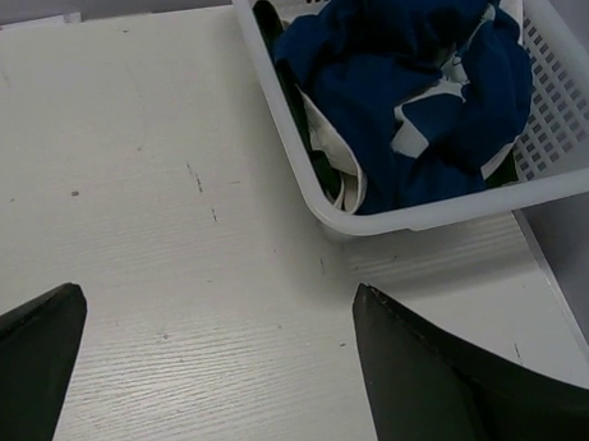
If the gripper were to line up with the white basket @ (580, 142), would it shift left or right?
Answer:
Right
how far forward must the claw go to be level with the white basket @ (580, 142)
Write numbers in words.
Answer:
Twenty-four centimetres
